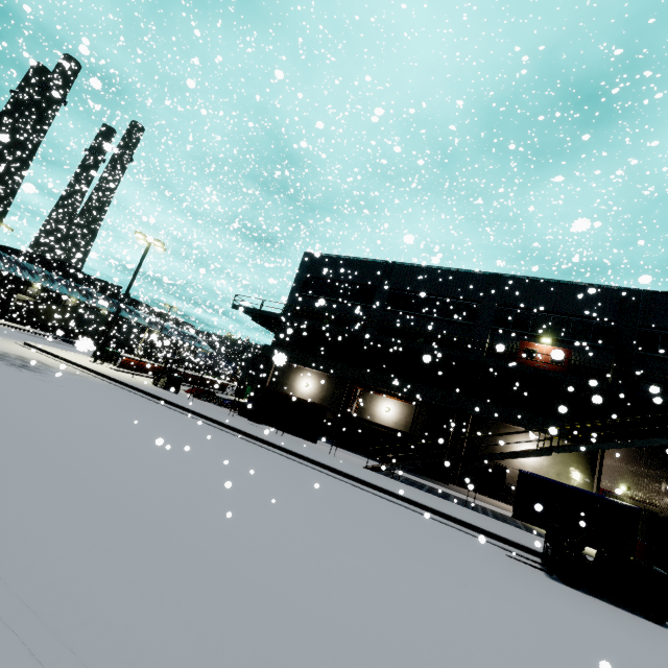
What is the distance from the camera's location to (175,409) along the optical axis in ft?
53.6

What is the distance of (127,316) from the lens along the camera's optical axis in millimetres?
54688

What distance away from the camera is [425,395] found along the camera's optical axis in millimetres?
22547

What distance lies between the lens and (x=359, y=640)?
13.2 ft

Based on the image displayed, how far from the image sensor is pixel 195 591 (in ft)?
13.0

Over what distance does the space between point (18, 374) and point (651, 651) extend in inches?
796

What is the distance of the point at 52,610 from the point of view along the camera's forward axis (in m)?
3.10

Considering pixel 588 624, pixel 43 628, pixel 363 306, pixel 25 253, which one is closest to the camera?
pixel 43 628

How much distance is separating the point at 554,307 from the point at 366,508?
2018cm

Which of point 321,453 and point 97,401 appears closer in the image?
point 97,401

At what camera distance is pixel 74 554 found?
13.0ft

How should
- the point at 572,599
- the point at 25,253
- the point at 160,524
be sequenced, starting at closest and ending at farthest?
the point at 160,524
the point at 572,599
the point at 25,253

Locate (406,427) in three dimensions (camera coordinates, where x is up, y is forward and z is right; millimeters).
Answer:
(-6608, 23625, 5131)

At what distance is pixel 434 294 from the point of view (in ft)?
84.8

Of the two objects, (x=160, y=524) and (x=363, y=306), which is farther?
(x=363, y=306)

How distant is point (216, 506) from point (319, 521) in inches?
94.8

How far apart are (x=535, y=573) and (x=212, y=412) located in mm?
15000

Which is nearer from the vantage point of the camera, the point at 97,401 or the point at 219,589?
the point at 219,589

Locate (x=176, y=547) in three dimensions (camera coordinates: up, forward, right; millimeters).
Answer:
(-3043, 4762, -2239)

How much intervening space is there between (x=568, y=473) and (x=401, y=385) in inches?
427

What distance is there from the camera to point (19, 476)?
5328 millimetres

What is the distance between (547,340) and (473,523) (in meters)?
15.6

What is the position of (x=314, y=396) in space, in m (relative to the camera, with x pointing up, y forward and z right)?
(-4.98, 26.78, -1.55)
